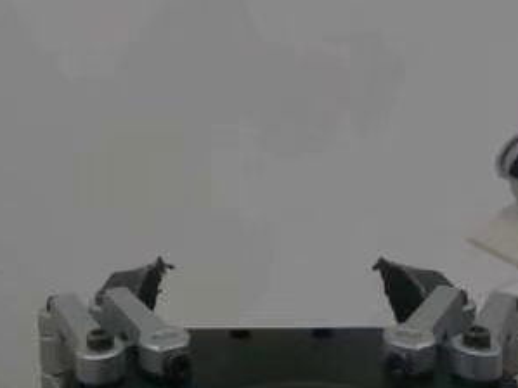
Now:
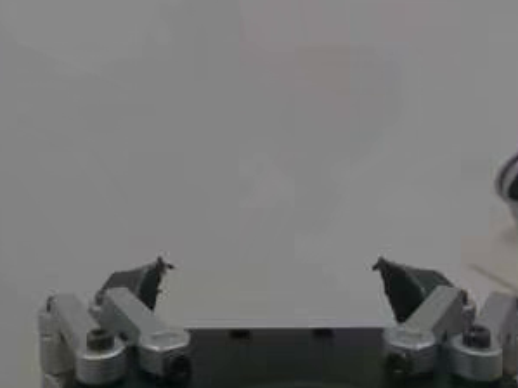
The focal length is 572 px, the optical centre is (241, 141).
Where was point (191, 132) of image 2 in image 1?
[199, 111]
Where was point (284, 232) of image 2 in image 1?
[290, 211]
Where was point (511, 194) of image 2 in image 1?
[512, 172]
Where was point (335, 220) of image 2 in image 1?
[339, 199]
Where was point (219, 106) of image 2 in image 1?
[226, 86]
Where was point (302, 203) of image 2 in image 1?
[307, 182]
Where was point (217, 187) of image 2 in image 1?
[224, 166]
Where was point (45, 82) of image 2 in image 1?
[56, 60]
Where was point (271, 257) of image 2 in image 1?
[276, 234]
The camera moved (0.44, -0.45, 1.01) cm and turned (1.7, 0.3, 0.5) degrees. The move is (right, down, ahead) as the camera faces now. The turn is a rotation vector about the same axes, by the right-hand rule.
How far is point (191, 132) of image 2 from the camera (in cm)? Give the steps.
Match in image 1: (199, 111)
Lens distortion: small
With the camera's turn undone = (199, 111) rotated by (-1.7, -0.3, -0.5) degrees = (196, 128)
Disparity in x = 196 - 191 = 5 px, too small to triangulate
Depth by eye: about 64.7 cm
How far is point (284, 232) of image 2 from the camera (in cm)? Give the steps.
Match in image 1: (290, 211)
Lens distortion: small
With the camera's turn undone = (290, 211) rotated by (-1.7, -0.3, -0.5) degrees = (288, 228)
Disparity in x = 288 - 284 = 4 px, too small to triangulate
Depth by eye: about 66.2 cm
